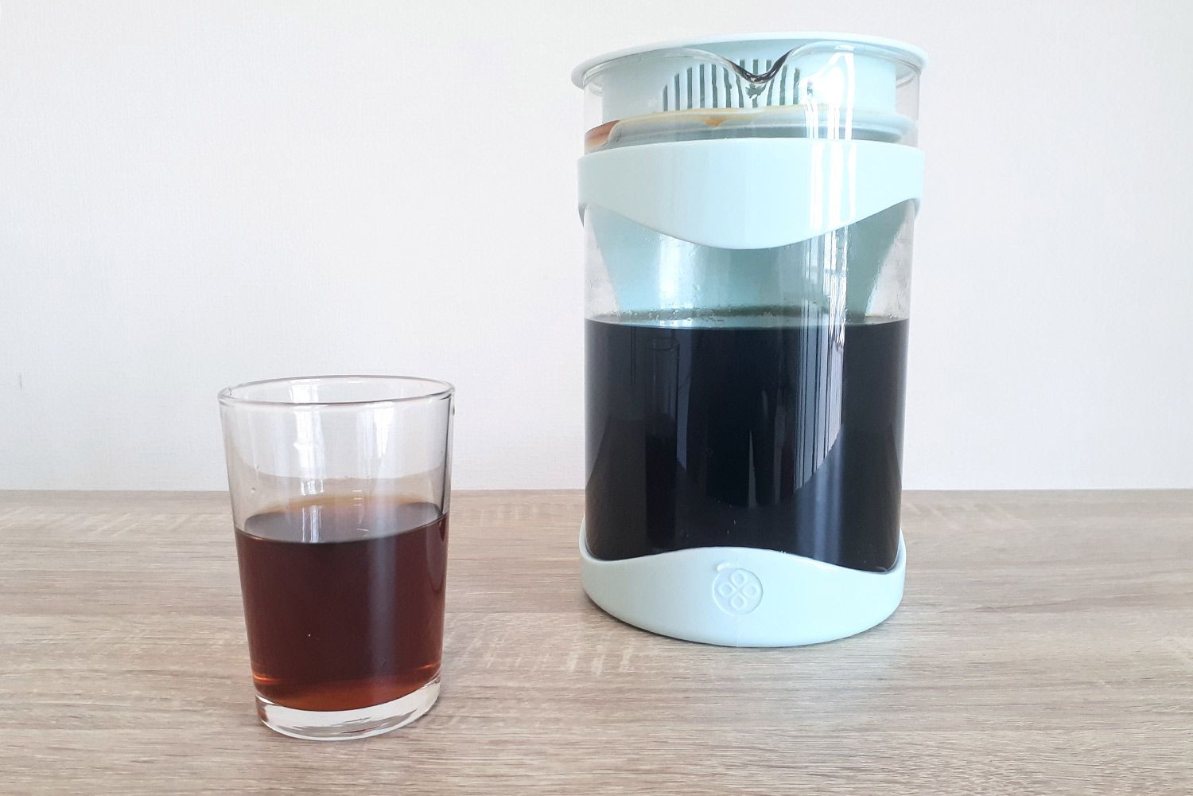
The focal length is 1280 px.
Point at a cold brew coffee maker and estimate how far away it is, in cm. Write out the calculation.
Position in the image: (749, 334)
Opposite edges: (740, 645), (754, 38)
Size in the image = √((754 - 740)² + (645 - 38)²) = 607 px
Physical size ≈ 21.8 cm
Depth = focal length × physical size / size in the image = 1280 × 21.8 / 607 = 46.0 cm
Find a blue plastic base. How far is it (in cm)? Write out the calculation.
Position in the image: (742, 595)
Opposite edges: (584, 586), (897, 602)
Size in the image = √((897 - 584)² + (602 - 586)²) = 313 px
Physical size ≈ 11.3 cm
Depth = focal length × physical size / size in the image = 1280 × 11.3 / 313 = 46.2 cm
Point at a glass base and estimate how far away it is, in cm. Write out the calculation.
Position in the image: (347, 717)
Opposite edges: (266, 724), (433, 703)
Size in the image = √((433 - 266)² + (724 - 703)²) = 168 px
Physical size ≈ 5.2 cm
Depth = focal length × physical size / size in the image = 1280 × 5.2 / 168 = 39.6 cm
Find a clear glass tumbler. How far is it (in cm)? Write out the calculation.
Position in the image: (341, 548)
Opposite edges: (338, 376), (348, 738)
Size in the image = √((348 - 338)² + (738 - 376)²) = 362 px
Physical size ≈ 11.2 cm
Depth = focal length × physical size / size in the image = 1280 × 11.2 / 362 = 39.6 cm
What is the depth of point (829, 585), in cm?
46.3
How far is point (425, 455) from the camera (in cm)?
40.7
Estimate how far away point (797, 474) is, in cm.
45.8
